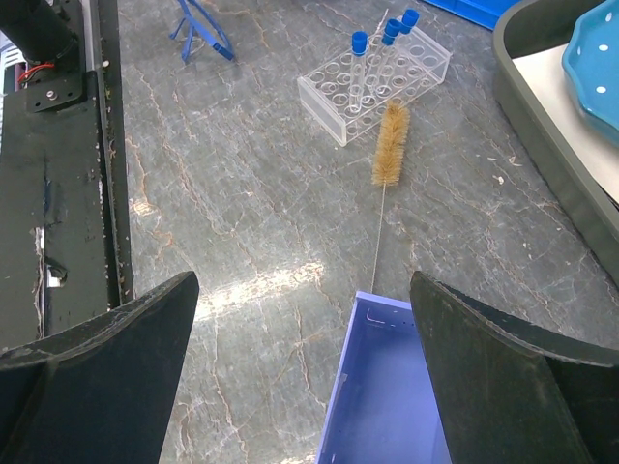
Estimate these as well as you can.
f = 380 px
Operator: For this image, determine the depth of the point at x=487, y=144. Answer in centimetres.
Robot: 35.8
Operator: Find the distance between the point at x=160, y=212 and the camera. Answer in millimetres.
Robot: 374
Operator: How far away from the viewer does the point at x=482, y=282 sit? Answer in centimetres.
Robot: 30.8
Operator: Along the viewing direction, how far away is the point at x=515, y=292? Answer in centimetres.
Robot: 30.2
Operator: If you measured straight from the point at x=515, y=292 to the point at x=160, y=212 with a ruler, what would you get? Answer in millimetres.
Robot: 328
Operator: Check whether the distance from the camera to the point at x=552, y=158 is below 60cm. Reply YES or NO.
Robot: YES
